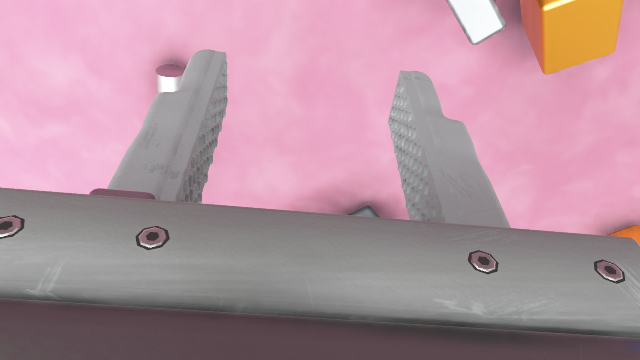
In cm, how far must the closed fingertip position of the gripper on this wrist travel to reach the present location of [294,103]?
20.1

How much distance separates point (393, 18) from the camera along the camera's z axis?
0.31 m

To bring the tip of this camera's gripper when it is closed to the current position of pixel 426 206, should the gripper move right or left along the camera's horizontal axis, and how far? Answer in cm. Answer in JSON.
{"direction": "right", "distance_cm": 2.8}

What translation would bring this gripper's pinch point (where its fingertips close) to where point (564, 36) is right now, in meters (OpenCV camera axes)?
(0.134, -0.046, 0.098)

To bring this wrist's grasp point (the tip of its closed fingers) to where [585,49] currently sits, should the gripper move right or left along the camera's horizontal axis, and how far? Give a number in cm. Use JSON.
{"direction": "right", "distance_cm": 15.2}

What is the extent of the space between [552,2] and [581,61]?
57mm

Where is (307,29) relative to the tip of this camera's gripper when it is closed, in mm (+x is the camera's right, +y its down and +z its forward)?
(-5, -70, 162)

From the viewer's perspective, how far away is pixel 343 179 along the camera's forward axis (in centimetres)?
40.1

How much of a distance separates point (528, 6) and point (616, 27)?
4.6 centimetres

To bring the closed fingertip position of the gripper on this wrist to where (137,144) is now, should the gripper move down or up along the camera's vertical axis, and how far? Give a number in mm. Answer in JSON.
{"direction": "down", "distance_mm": 23}

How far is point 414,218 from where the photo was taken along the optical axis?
0.410 feet

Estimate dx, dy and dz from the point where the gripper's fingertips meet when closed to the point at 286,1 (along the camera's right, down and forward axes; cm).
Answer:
(-1.9, -8.5, 15.1)

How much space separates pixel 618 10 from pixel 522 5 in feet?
0.18

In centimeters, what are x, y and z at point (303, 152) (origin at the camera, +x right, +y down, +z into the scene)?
(-1.3, -2.2, 38.7)

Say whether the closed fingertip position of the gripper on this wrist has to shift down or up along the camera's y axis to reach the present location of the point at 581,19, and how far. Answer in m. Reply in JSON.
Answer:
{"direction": "up", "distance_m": 0.052}

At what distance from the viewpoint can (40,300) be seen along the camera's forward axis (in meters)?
0.06

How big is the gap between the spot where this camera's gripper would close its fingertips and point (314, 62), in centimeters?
18.4

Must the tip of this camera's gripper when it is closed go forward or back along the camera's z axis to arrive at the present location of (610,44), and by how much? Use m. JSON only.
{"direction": "forward", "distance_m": 0.107}

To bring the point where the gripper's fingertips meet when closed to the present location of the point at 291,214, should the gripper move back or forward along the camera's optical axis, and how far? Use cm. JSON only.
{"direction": "back", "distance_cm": 8.3}

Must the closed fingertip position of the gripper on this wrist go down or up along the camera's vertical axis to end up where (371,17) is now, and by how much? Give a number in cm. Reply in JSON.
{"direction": "up", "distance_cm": 7.5}
